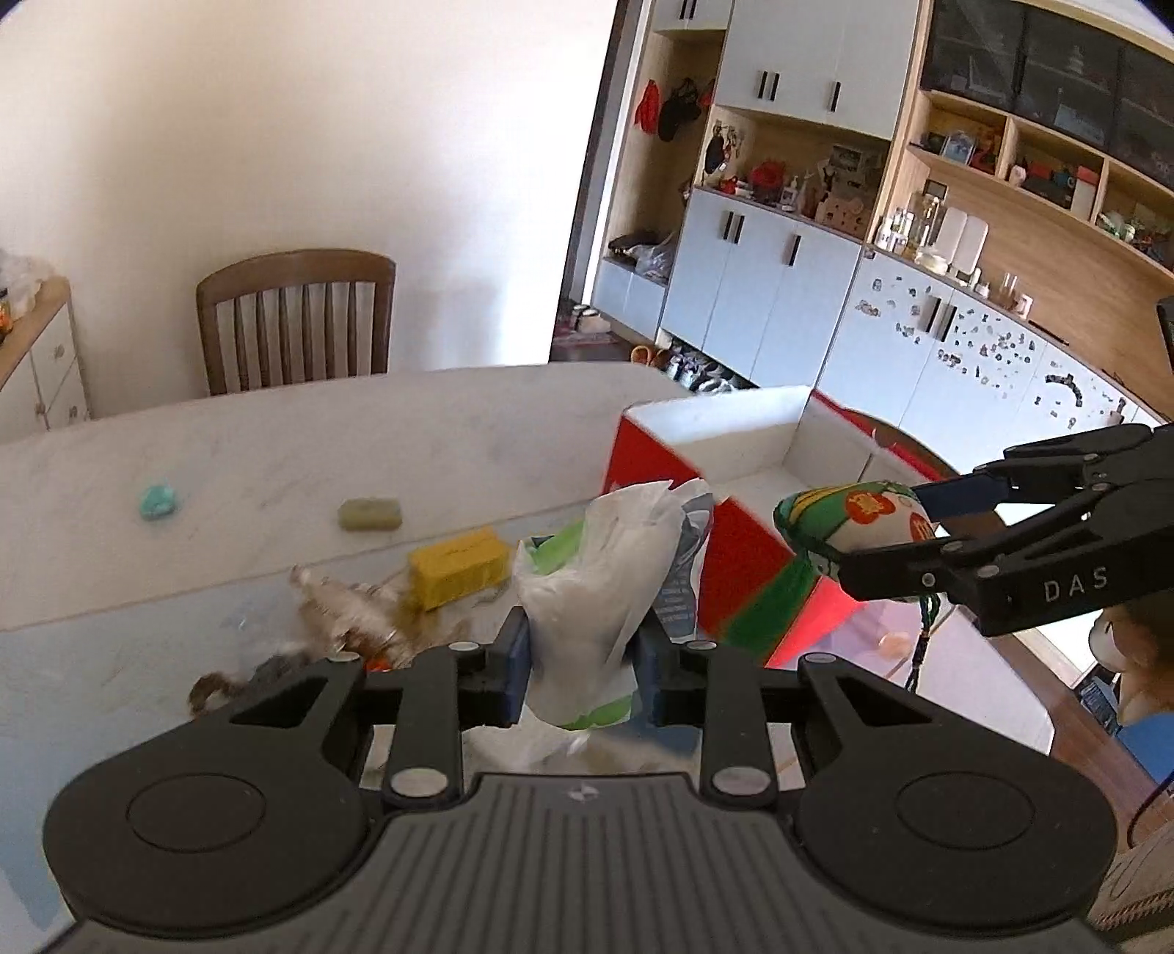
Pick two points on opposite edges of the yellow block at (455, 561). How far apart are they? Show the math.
Actual span ≈ 4.4 cm
Opposite edges: (448, 538), (467, 596)
Apparent span = sqrt((467 - 448)^2 + (596 - 538)^2) = 61 px
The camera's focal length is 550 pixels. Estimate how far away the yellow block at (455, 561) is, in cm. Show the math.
Distance from the camera = focal length * actual span / apparent span = 550 * 4.4 / 61 = 39.7 cm
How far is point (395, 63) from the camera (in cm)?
87.1
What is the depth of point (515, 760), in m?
0.277
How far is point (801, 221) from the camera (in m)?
1.988
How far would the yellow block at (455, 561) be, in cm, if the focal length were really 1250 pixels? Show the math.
Distance from the camera = focal length * actual span / apparent span = 1250 * 4.4 / 61 = 90.2 cm
